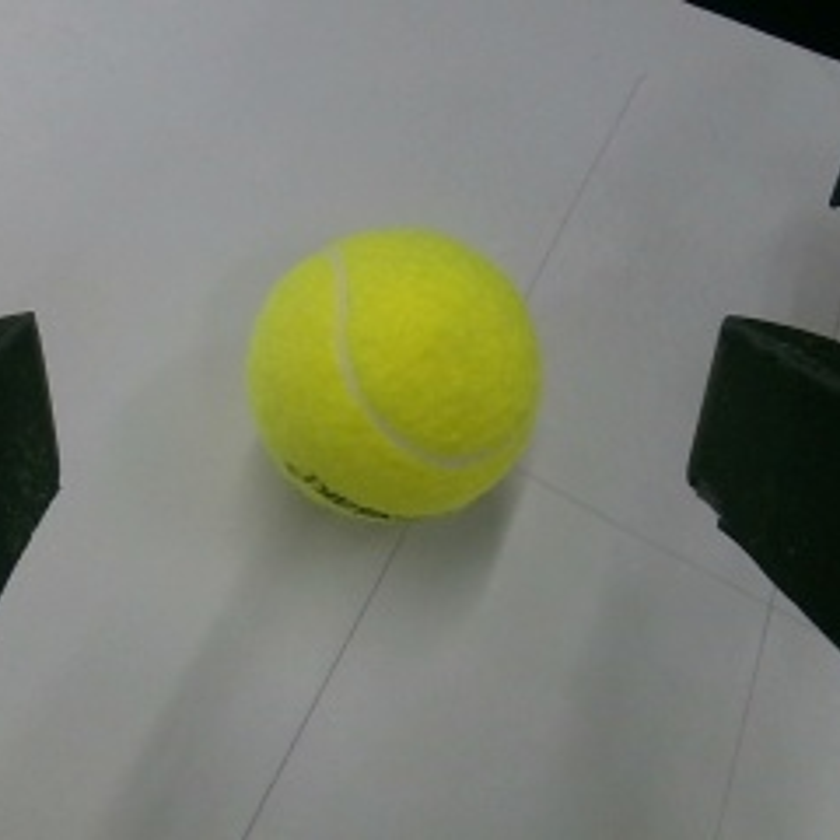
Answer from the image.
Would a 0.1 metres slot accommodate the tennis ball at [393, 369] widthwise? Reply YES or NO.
YES
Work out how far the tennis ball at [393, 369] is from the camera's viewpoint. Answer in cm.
approximately 14.5 centimetres
